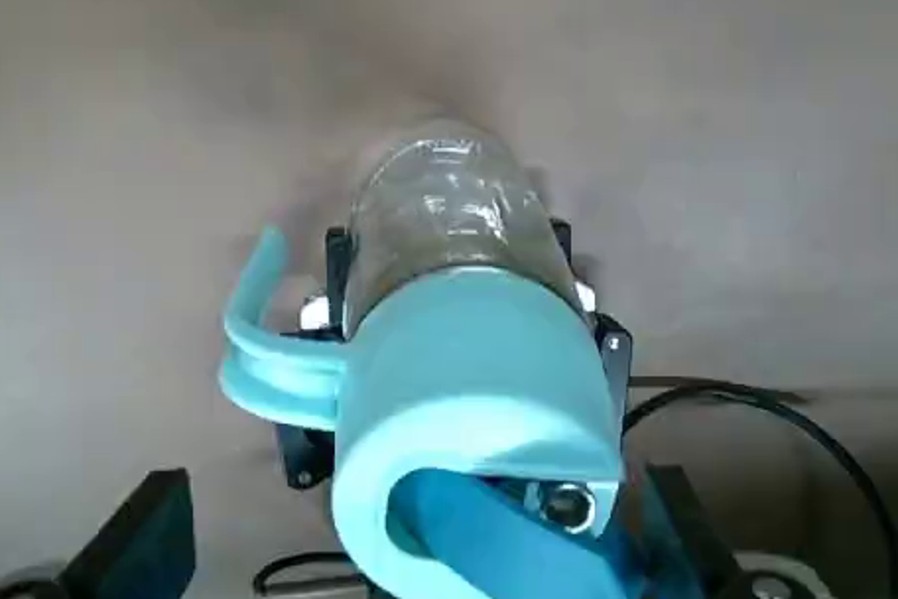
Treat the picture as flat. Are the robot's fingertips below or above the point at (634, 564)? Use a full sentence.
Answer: In the picture, the robot's fingertips are above the point at (634, 564).
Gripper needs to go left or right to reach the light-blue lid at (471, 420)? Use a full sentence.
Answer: Relative to the gripper, the light-blue lid at (471, 420) is on the right.
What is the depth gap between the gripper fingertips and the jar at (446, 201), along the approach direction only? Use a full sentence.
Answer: Projected onto the approach axis, the distance from the fingertips to the jar at (446, 201) comes to 0.078 meters.
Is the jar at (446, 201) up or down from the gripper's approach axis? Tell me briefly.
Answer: Go up.
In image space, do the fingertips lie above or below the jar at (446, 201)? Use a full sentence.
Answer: The fingertips appear below the jar at (446, 201) in the photo.
